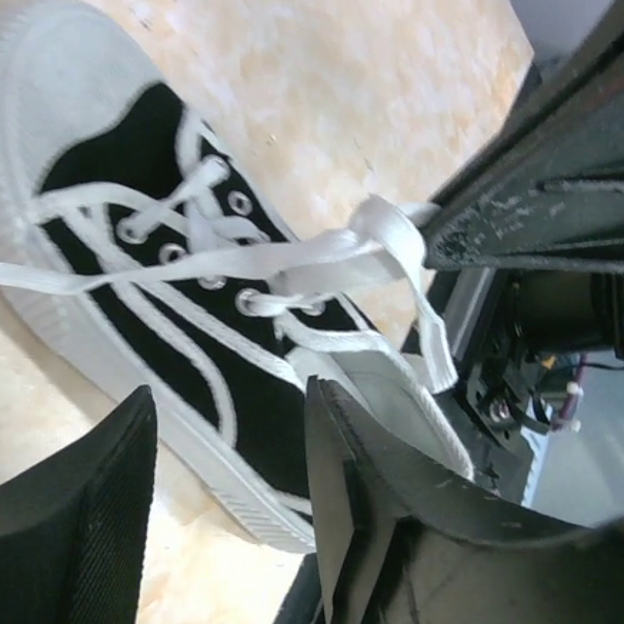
Query: Suppose the gripper slides to the right. Is it moving away from the sneaker? Write 1 for yes and 0 for no.
Result: 1
Query: Along the gripper's pointing axis, does a displacement of 1.1 in bring the fingertips beyond the plane level with the sneaker? Write 1 for yes and 0 for no.
Result: 0
